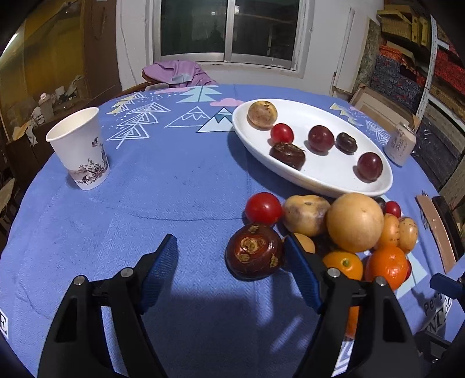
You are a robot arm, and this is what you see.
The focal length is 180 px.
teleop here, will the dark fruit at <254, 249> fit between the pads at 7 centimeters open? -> Yes.
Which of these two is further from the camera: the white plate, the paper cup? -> The white plate.
